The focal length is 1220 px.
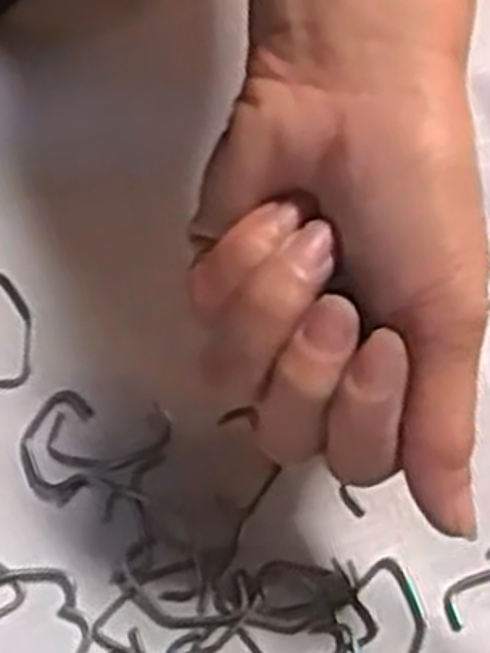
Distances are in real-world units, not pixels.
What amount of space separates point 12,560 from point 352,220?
141 millimetres

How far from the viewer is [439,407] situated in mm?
288

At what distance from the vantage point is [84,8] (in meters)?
0.399

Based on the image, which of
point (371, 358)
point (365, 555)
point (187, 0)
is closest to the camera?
point (371, 358)

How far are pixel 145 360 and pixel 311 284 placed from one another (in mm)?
93

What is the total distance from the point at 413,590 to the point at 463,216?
111 millimetres

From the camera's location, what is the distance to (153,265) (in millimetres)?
373

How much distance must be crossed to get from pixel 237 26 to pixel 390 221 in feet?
0.441

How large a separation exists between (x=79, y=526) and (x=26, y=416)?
1.49 inches

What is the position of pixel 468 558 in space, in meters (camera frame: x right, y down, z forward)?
(0.062, 0.065, 0.337)

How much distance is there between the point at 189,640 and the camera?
334 mm

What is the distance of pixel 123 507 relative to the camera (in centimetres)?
34.9

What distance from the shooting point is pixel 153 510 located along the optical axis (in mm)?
348

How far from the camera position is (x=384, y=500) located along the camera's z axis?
13.53 inches

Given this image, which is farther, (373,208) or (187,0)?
(187,0)

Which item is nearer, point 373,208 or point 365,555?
point 373,208

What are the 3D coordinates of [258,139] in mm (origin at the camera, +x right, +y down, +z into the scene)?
(3, -43, 292)

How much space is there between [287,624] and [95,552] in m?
0.058

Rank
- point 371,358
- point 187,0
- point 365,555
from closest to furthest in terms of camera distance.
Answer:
point 371,358 < point 365,555 < point 187,0

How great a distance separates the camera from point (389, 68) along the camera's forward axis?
0.282 m

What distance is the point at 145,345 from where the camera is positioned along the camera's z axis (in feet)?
1.200

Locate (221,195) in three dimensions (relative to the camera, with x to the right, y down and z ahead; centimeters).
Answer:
(-0.6, -3.2, 30.4)
